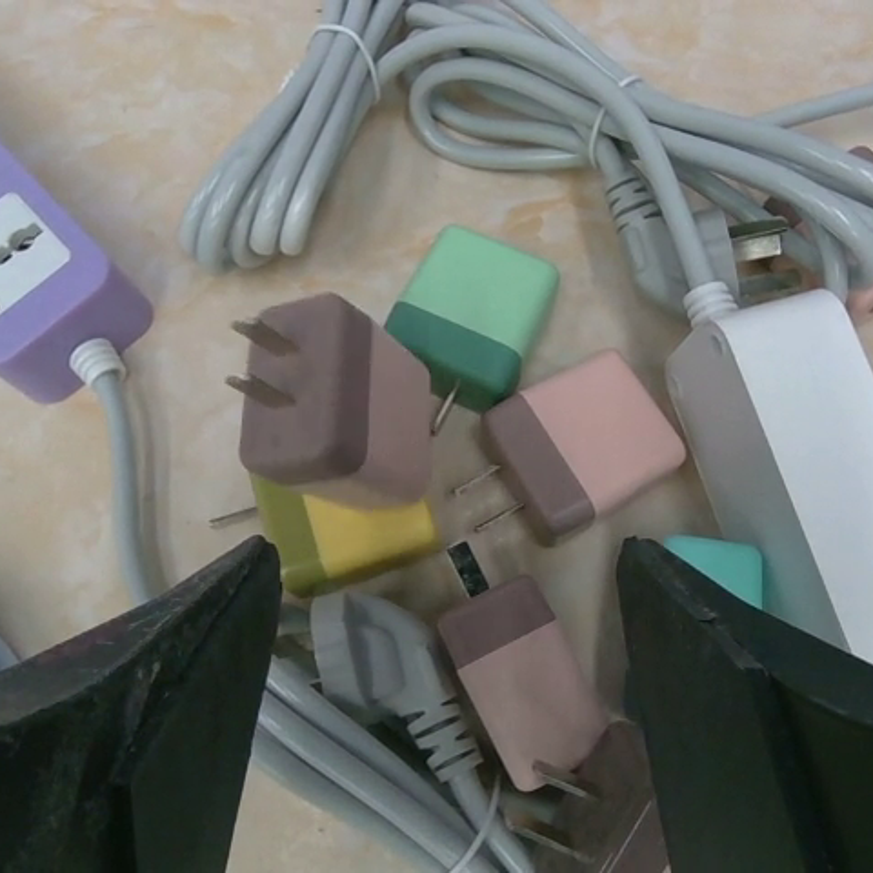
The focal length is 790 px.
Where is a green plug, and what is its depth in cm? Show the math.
Location: (471, 310)
Edges: (406, 290), (532, 346)
Apparent span = √((532 − 406)² + (346 − 290)²) = 138 px
Real span ≈ 4.1 cm
Distance from the camera = focal length × real span ÷ apparent span = 790 × 4.1 ÷ 138 = 23.5 cm
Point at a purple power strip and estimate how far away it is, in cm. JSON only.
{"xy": [28, 291], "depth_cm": 23.2}
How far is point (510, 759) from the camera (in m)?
0.180
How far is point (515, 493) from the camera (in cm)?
22.9
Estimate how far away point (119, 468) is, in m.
0.236
